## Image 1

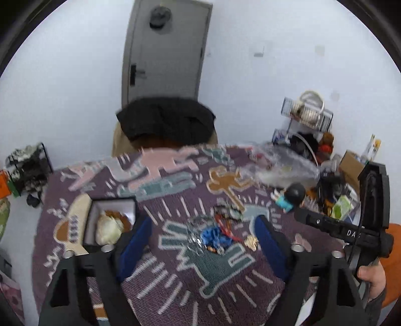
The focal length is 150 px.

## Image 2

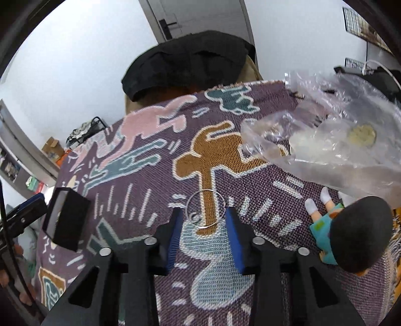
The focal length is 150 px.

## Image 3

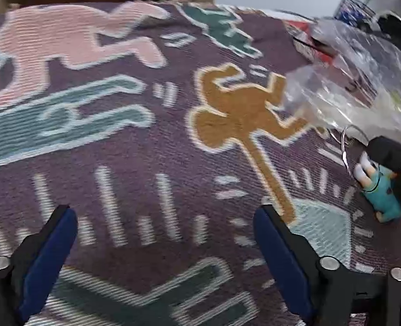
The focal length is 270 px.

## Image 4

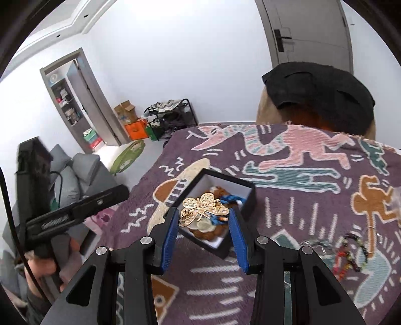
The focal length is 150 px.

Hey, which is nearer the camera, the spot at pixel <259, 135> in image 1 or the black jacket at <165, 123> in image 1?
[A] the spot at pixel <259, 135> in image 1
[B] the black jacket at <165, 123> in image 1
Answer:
B
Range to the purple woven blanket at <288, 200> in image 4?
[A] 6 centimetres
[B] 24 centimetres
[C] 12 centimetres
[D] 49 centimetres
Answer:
B
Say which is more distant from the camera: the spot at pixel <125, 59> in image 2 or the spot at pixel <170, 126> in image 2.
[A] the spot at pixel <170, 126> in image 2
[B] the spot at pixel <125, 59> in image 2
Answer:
B
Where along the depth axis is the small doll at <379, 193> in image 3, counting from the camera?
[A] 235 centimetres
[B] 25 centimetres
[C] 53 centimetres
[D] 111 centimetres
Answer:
B
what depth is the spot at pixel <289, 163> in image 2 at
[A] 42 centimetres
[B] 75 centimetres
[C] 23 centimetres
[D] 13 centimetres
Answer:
D
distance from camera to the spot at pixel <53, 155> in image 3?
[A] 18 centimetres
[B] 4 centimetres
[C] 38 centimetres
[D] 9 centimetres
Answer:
A
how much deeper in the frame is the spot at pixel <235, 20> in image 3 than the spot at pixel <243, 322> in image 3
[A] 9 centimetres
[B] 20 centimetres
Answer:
B
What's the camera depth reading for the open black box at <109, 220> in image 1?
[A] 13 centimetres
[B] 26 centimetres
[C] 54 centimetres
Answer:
B
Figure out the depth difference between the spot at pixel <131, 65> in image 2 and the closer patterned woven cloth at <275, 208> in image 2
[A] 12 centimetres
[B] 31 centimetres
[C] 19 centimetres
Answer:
B
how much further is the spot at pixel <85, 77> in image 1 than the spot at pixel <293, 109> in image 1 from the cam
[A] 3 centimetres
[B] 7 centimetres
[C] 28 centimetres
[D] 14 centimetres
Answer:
C
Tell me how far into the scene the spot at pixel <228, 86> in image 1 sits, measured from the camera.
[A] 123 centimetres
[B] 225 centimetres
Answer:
A
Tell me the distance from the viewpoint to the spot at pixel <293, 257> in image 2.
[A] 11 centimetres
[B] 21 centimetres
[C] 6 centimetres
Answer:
C
